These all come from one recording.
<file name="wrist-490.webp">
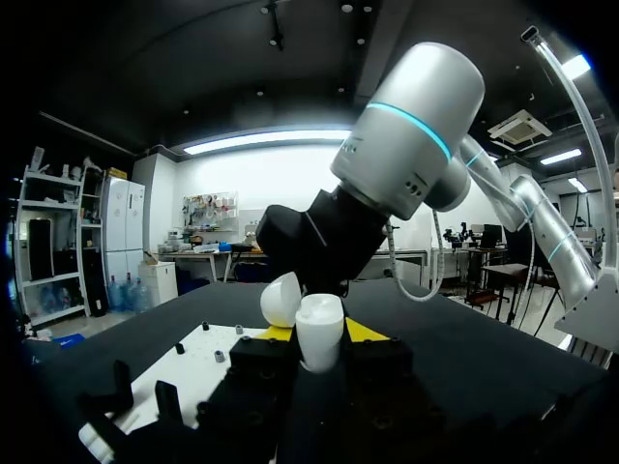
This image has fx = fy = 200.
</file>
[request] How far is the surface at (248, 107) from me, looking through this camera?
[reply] 2.67 meters
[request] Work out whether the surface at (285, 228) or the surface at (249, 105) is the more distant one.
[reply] the surface at (249, 105)
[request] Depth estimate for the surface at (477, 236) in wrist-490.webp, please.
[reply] 2.45 meters
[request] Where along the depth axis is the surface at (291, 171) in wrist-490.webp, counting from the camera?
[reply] 3.13 meters
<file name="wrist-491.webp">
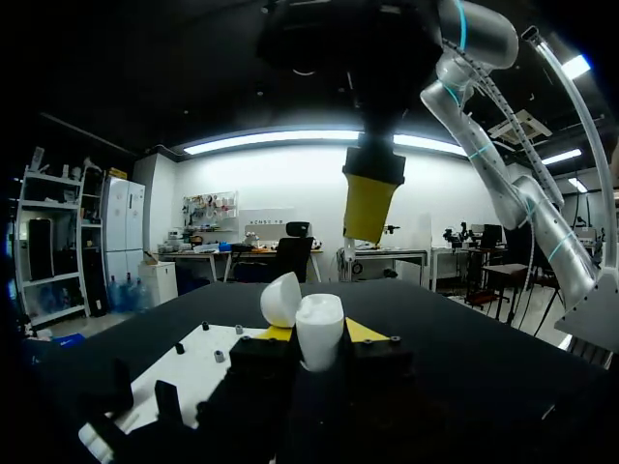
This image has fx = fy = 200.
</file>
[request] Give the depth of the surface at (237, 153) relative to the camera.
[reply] 3.14 meters
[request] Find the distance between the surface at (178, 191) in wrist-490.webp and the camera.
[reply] 3.10 meters
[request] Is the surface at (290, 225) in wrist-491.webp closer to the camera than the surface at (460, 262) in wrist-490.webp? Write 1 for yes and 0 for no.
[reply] 1
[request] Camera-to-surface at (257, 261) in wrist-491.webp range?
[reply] 2.66 meters
